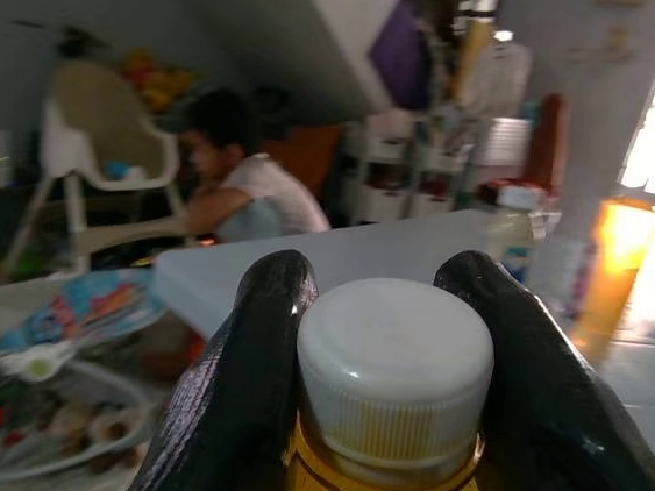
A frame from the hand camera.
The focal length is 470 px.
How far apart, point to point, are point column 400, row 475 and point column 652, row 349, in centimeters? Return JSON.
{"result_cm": 58.0}

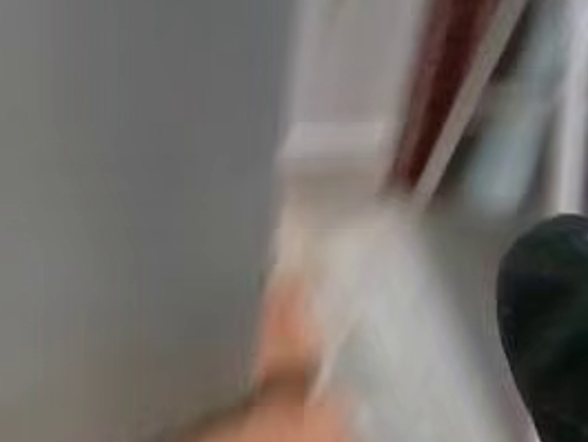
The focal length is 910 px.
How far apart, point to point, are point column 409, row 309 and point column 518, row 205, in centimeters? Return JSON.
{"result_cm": 23.2}

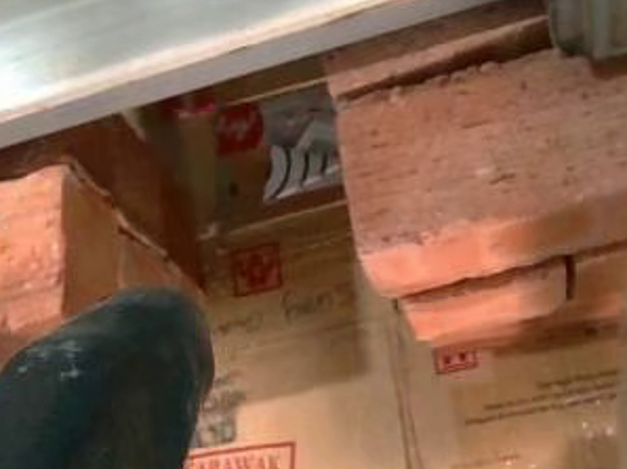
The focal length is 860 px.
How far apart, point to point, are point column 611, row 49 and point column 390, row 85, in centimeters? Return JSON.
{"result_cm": 12.6}

